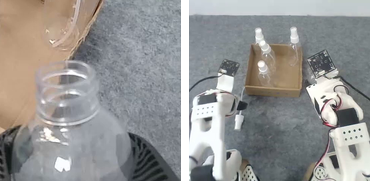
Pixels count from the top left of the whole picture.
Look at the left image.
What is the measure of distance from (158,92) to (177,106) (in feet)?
0.095

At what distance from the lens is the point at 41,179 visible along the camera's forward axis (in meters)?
0.105

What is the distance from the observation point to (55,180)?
4.11 inches

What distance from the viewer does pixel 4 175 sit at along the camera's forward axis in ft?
0.339

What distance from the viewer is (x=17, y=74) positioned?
1.111 ft

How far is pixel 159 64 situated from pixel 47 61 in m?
0.141

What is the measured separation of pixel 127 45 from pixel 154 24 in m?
0.054

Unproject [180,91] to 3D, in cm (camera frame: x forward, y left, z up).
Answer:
(37.2, -11.1, -0.1)

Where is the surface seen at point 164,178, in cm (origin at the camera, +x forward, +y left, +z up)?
(10.2, -2.5, -3.0)

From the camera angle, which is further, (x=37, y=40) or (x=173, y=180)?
(x=37, y=40)

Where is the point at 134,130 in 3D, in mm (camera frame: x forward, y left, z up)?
(333, -48, -44)

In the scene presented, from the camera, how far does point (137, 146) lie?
121 millimetres

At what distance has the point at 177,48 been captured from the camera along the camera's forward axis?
397mm

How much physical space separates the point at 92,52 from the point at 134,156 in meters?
0.258

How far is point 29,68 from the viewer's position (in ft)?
1.131

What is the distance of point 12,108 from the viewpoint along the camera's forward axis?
321mm

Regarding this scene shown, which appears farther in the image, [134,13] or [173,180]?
[134,13]

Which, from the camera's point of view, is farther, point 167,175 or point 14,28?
point 14,28

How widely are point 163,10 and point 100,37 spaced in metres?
0.107

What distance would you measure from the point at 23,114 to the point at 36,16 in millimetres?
123

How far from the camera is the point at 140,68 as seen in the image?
0.373 m
